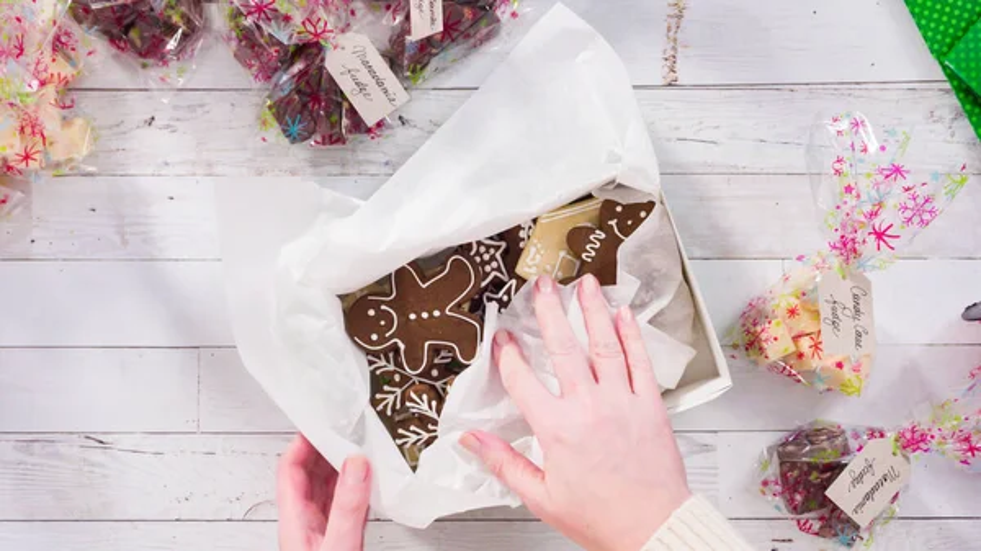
Looking at this photo, what's the depth of the cellophane bag of fudge at (855,249), in millimetres? Say it as you would aloud.
Answer: nine hundred thirty-three millimetres
For this image, determine the depth of the handwritten label tag at (365,77). (in millimetres) Say it as you would aloud.
Answer: nine hundred fifty-one millimetres
How much distance separates the camera from point (636,295), in millimetres? Say it as you would aloud.
Answer: nine hundred twenty-four millimetres
Tell me how far into the scene the gingerbread man cookie at (421,314) sits, measured from the camera. (in millimetres) Say it as you would aloud.
Answer: nine hundred thirty-two millimetres
Along the viewing direction, how far away is point (213,425), in millimetres? Say it as you would aloud.
Answer: one thousand six millimetres
What's the depth of point (751,409) in this frame, in millimetres? Say it as you would aloud.
Answer: one thousand twelve millimetres
Can you tell how far point (236,193) is from the camera, in millimetres? Say it as you would aloud.
Answer: eight hundred eighty-nine millimetres
How far is it from the gingerbread man cookie at (421,314) over to the handwritten label tag at (365,77), in millimetres? Say it as you would aloud.
Answer: one hundred seventy-six millimetres
